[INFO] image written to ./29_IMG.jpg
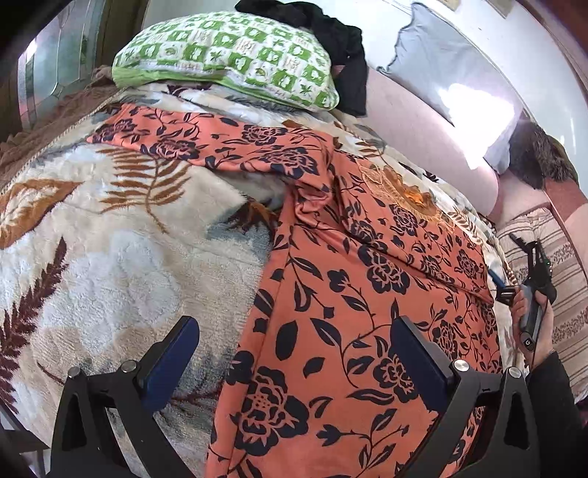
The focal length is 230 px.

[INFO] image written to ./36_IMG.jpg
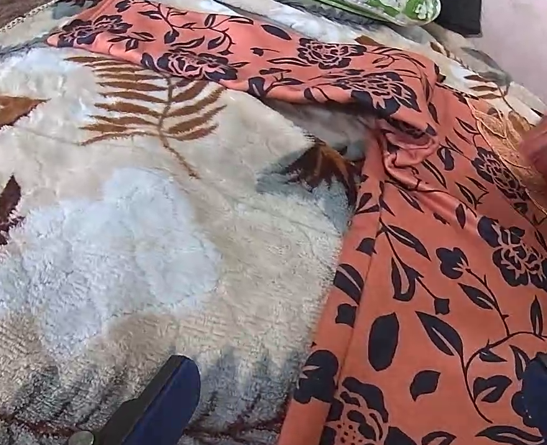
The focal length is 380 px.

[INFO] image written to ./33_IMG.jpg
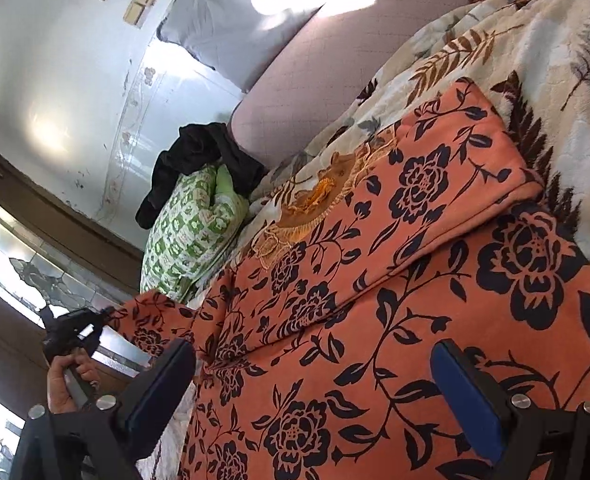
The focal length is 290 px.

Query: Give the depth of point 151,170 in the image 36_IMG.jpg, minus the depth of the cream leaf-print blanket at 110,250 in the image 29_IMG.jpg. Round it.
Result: 6 centimetres.
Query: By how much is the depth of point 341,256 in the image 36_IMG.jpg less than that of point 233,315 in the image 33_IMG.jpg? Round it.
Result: 23 centimetres.
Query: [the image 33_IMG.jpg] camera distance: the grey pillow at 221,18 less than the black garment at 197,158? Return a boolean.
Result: True
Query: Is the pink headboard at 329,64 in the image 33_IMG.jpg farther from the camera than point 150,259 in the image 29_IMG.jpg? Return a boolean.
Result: True
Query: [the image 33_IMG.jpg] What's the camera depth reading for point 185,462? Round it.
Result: 31 centimetres.
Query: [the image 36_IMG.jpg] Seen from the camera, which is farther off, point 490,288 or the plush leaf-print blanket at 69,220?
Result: Point 490,288.
